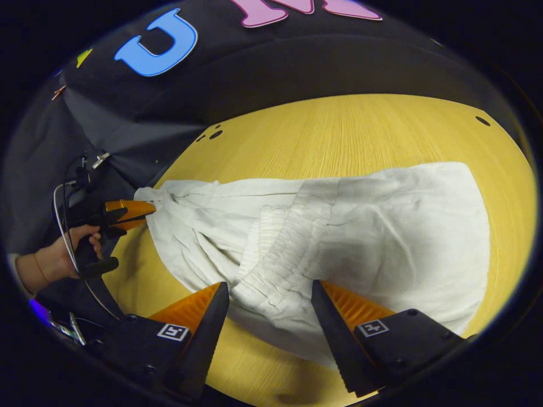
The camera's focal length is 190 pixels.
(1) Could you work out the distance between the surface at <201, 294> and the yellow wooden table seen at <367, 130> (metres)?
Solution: 0.392
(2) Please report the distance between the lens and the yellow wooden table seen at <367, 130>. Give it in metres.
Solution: 0.296
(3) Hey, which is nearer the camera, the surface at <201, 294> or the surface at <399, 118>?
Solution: surface at <201, 294>
